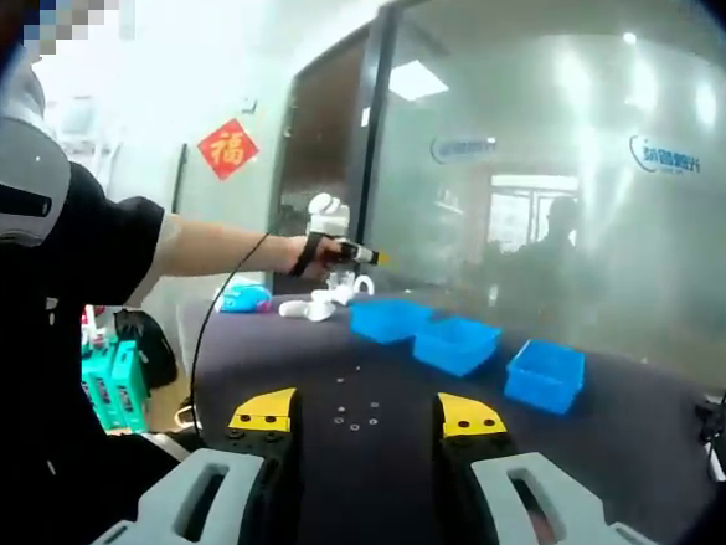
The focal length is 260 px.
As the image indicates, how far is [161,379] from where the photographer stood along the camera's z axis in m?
1.145

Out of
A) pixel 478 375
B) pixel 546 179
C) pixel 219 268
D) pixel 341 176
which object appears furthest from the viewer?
pixel 341 176

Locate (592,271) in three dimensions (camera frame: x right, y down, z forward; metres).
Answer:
(0.557, -0.003, 0.461)

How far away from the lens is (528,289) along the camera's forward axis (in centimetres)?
59.8

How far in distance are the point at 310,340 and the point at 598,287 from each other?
0.679 m

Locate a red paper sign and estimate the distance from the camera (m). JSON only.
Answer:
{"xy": [227, 148], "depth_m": 1.462}

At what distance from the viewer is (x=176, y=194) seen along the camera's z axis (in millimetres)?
1319

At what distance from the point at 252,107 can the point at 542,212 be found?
1.852 metres

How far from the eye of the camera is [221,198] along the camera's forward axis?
4.997 ft

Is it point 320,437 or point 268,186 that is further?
point 268,186

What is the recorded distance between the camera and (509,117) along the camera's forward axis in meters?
0.586

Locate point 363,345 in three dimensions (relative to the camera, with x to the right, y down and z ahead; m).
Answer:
(0.000, 0.140, 0.491)

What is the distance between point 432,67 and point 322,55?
1.072 metres

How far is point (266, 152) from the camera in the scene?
5.325 feet

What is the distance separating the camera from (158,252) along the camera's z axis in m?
0.272

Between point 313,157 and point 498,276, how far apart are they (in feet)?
4.176

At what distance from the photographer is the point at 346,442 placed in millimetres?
228

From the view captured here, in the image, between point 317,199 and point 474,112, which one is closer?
point 317,199
